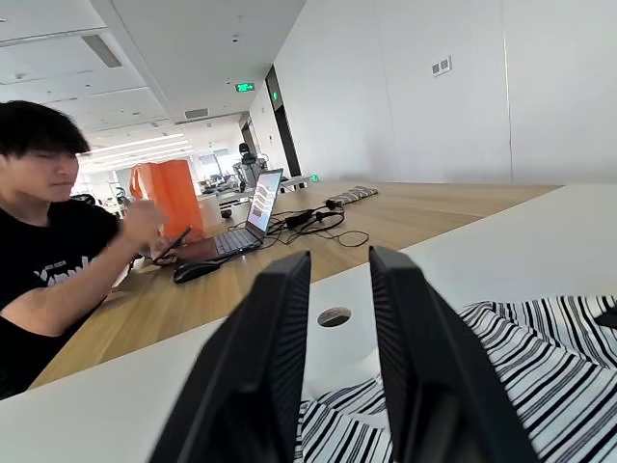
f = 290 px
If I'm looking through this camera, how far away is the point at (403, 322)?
Roughly 6.2 cm.
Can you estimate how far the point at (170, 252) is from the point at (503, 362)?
Roughly 93.2 cm.
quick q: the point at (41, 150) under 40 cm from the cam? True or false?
False.
